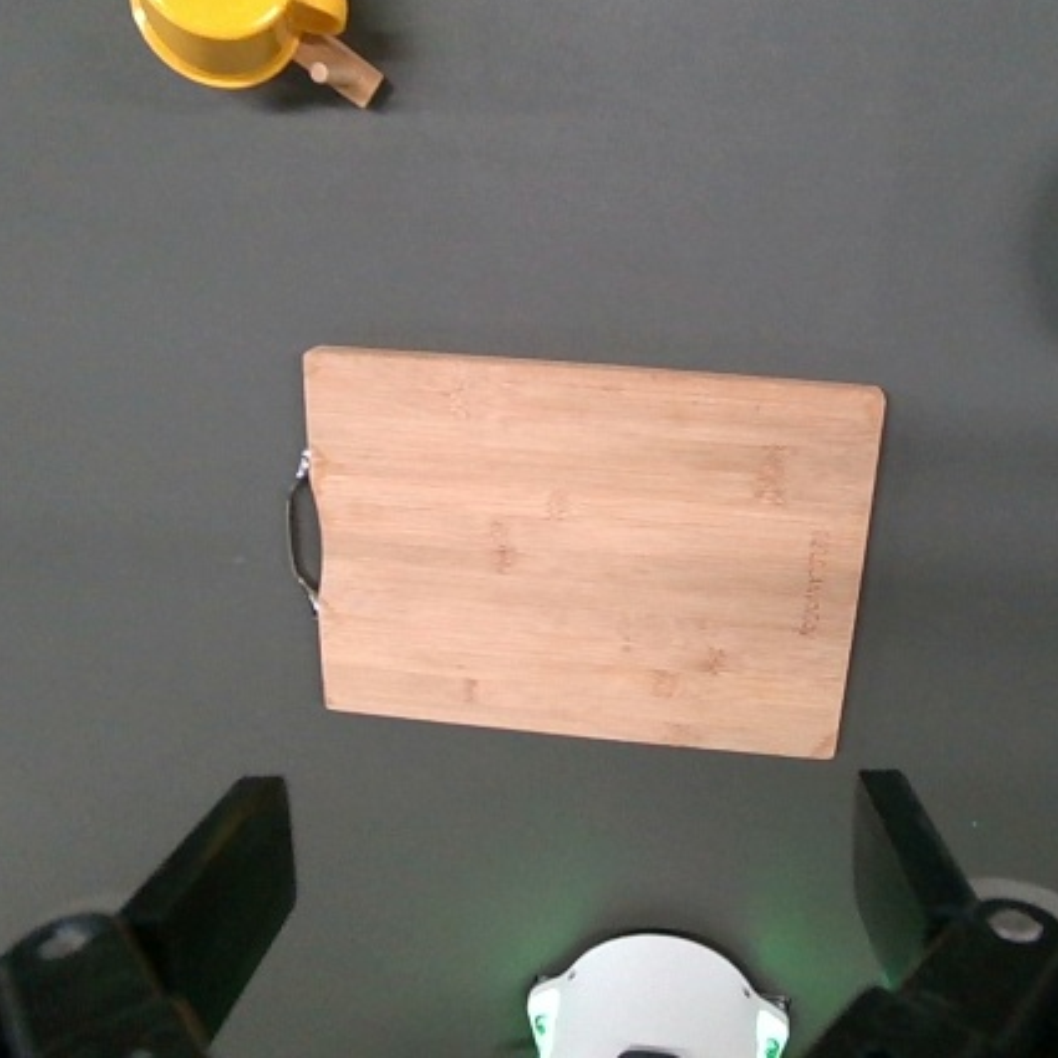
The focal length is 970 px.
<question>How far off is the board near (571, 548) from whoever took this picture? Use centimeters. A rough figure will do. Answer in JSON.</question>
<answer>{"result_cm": 57}</answer>
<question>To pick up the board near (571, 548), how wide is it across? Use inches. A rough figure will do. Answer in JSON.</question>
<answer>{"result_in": 13}</answer>
